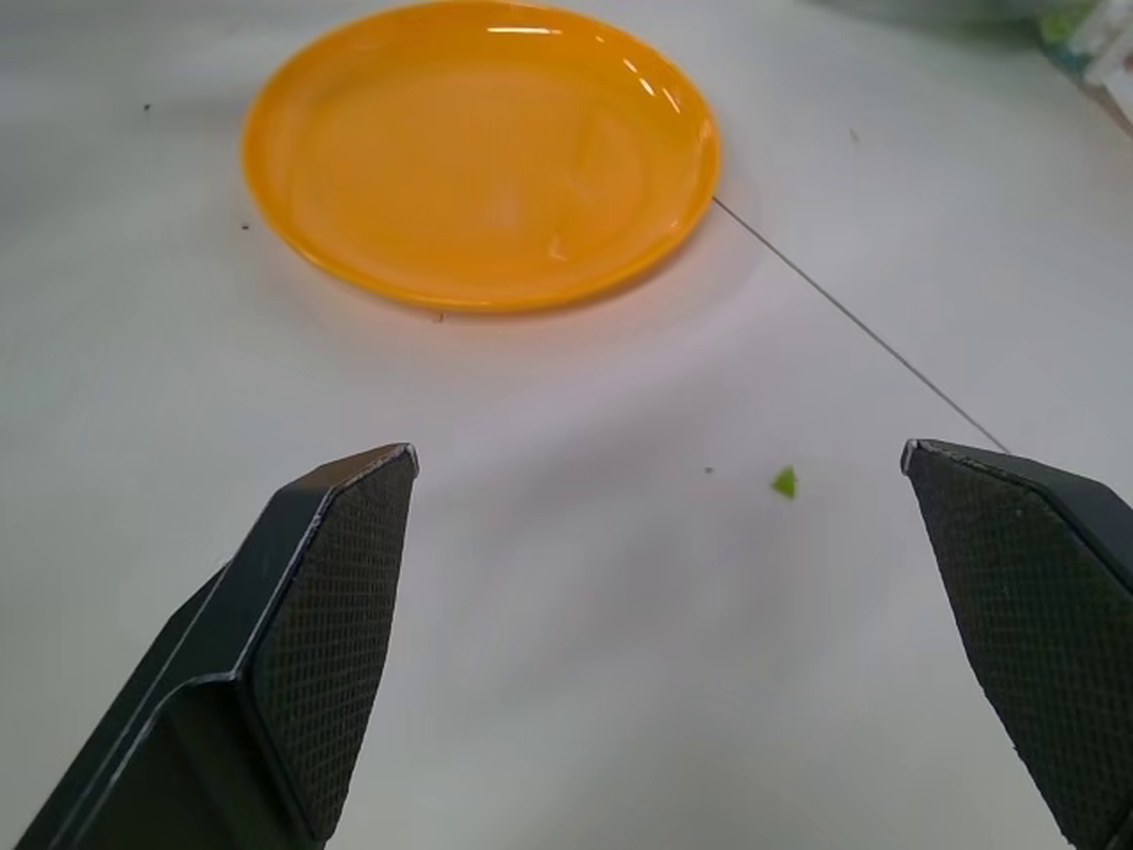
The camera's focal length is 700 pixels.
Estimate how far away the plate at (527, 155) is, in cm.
31.3
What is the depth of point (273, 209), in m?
0.282
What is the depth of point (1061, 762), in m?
0.070
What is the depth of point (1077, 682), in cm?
6.8
